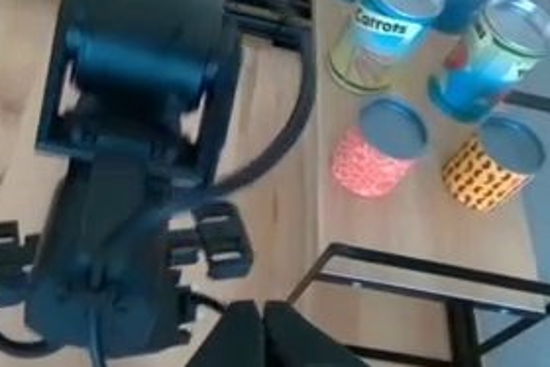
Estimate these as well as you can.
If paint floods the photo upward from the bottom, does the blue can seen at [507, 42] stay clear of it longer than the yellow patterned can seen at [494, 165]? Yes
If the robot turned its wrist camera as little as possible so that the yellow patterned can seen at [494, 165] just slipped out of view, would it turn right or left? Left
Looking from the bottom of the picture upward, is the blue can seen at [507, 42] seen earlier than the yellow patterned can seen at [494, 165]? No
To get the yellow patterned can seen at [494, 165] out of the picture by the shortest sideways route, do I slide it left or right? Right
